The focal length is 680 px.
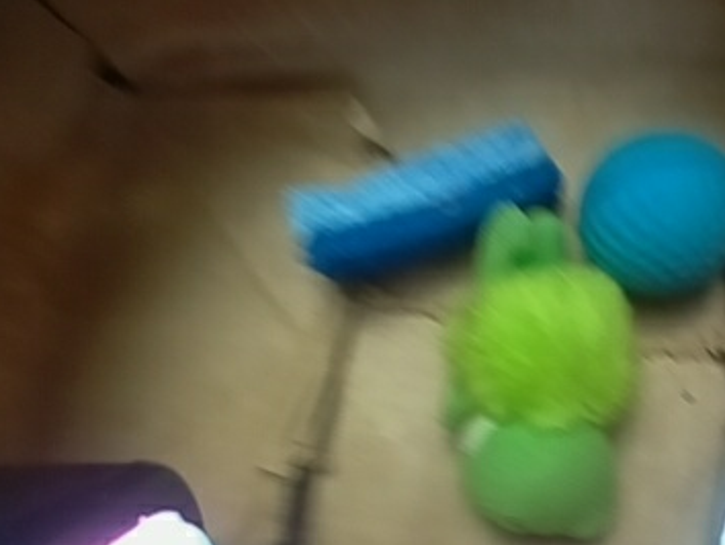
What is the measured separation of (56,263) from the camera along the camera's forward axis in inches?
8.21

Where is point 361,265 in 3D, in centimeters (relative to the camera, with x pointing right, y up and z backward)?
(0.0, 0.2, -16.7)

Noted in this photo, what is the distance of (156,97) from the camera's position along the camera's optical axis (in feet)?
0.73

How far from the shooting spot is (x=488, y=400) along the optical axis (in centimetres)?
14.8

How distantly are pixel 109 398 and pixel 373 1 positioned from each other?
0.450 feet

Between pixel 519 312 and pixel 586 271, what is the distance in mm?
21

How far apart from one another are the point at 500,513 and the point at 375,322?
0.06 m

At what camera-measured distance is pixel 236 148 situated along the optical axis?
0.695ft

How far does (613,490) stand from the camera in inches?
5.79

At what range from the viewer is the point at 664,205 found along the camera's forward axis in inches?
5.64

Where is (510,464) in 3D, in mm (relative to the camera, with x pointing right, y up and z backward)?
(32, -42, -145)

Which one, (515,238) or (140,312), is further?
(140,312)

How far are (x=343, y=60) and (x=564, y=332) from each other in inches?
4.51

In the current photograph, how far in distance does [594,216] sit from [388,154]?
6.8 centimetres

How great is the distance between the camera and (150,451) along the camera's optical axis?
18.9 centimetres

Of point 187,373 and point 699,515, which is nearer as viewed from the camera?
point 699,515

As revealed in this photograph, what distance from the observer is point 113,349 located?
0.662 feet

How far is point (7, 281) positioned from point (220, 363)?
0.208ft

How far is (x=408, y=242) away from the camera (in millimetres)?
166

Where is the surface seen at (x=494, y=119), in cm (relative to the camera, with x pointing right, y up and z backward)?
(3.8, 4.5, -19.6)

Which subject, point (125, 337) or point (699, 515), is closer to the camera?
point (699, 515)
